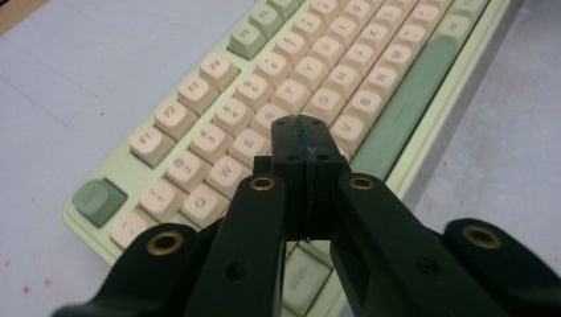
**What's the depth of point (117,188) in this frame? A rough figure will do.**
~15 cm

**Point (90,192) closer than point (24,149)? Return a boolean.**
true

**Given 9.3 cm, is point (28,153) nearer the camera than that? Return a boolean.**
false

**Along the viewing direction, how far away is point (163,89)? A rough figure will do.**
~22 cm

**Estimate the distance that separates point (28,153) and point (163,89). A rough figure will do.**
~11 cm

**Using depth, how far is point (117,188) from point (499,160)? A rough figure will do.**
~21 cm

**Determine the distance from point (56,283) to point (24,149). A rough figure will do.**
~11 cm

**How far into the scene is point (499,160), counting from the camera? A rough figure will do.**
~16 cm

